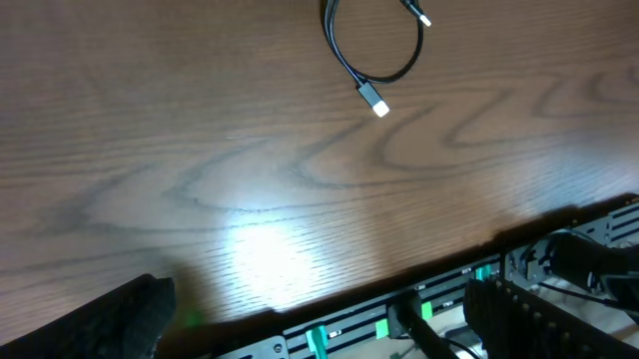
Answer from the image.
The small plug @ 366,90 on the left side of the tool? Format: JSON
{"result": false}

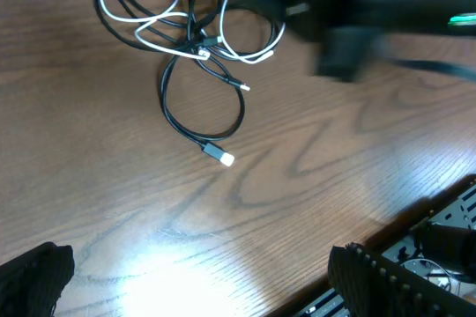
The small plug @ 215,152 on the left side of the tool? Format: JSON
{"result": false}

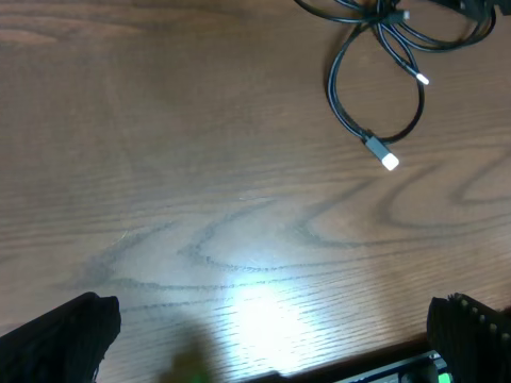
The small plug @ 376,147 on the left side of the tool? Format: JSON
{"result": false}

